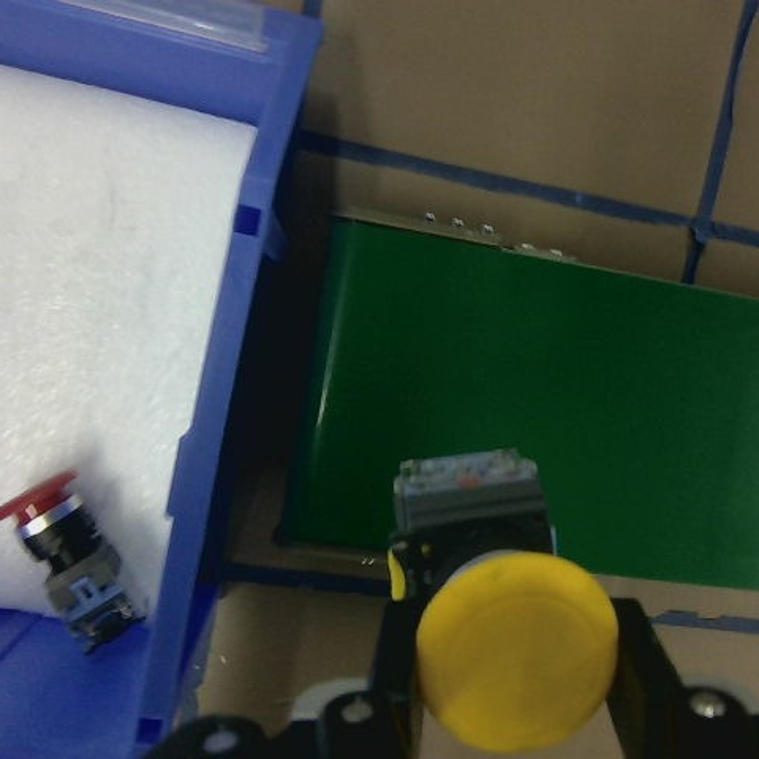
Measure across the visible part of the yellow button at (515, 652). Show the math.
Actual span ≈ 3.6 cm
Endpoints: (418, 652), (615, 652)
Apparent span = 615 - 418 = 197 px
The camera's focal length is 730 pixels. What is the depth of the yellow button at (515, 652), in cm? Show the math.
Depth = focal length × actual span / apparent span = 730 × 3.6 / 197 = 13.3 cm
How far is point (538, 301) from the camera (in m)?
0.32
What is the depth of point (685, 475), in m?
0.34
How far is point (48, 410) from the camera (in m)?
0.32
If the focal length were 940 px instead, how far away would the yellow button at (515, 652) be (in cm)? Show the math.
Depth = focal length × actual span / apparent span = 940 × 3.6 / 197 = 17.2 cm
